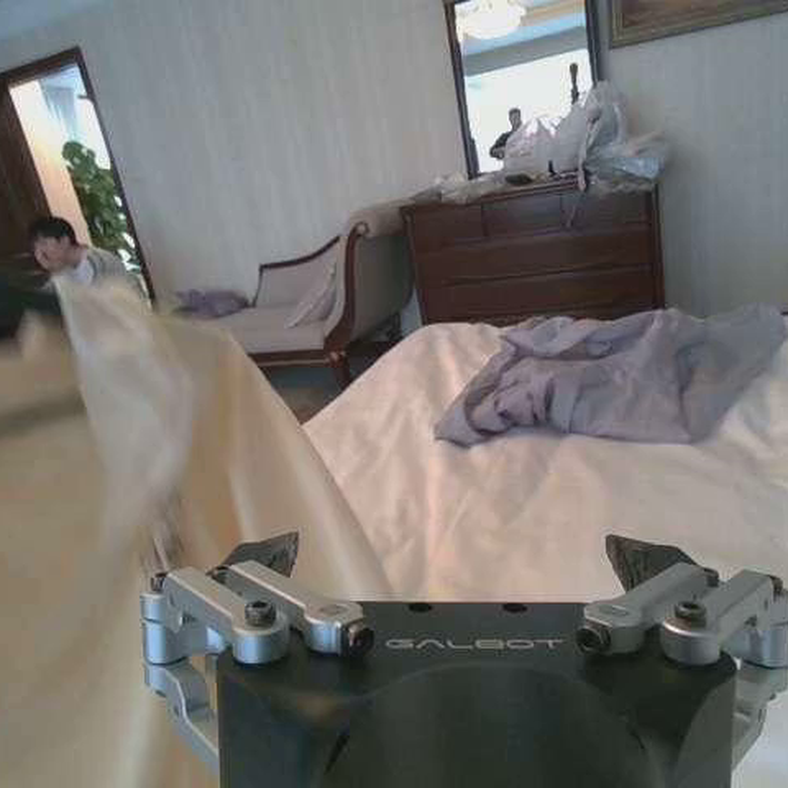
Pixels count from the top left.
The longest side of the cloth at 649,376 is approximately 46.8 cm.
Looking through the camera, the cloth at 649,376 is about 96.3 cm away.
